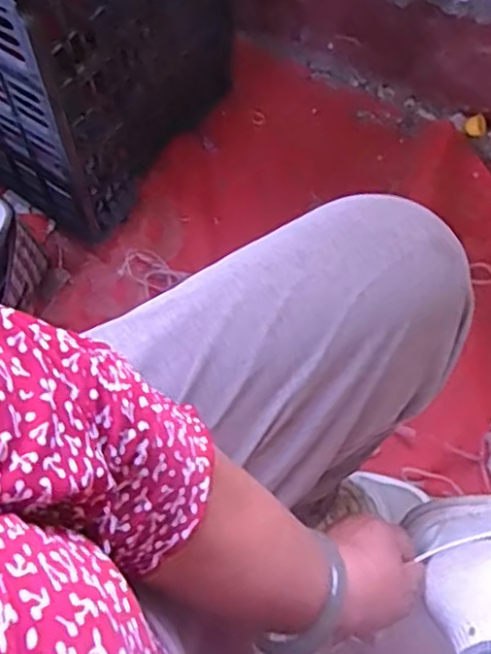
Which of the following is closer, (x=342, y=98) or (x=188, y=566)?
(x=188, y=566)

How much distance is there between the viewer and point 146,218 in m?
0.935

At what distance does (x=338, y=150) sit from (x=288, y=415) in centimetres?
63.8

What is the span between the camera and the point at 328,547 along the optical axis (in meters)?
0.451

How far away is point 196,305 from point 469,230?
2.085 feet

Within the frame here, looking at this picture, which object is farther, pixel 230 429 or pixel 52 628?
pixel 230 429

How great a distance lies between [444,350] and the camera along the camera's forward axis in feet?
1.557

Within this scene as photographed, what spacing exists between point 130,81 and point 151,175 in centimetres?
20.5

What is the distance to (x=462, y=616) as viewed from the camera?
48.3cm

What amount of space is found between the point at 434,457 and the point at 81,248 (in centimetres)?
51.2

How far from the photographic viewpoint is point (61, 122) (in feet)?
2.063

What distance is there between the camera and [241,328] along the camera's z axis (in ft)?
1.397

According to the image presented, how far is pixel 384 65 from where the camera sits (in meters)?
1.002

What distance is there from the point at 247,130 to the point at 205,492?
2.396 ft

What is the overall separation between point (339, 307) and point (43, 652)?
0.921ft

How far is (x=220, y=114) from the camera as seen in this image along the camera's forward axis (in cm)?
98.3

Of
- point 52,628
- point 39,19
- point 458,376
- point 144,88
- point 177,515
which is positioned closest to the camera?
point 52,628

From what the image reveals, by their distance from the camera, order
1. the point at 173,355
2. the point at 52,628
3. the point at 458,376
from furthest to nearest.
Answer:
the point at 458,376
the point at 173,355
the point at 52,628

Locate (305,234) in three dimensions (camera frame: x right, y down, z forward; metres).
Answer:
(0.037, -0.062, 0.449)

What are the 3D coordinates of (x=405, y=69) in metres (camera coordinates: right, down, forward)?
(0.227, -0.374, 0.988)

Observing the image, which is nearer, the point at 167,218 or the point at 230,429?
the point at 230,429

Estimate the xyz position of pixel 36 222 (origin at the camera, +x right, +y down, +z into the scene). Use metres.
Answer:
(-0.296, -0.148, 0.924)

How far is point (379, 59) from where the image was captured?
0.996 meters
